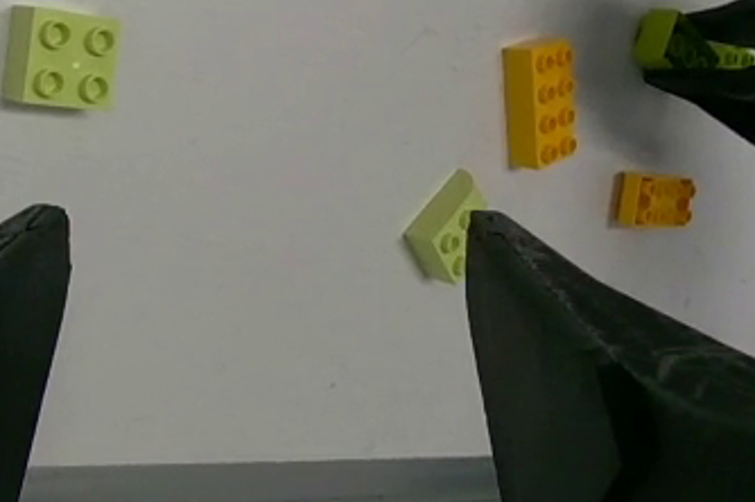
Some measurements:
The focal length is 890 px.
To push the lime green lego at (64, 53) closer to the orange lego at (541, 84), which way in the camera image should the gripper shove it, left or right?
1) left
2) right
2
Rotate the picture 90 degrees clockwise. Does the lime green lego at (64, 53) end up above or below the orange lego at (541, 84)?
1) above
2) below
1
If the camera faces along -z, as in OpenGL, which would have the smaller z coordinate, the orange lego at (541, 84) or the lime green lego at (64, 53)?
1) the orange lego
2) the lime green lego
1
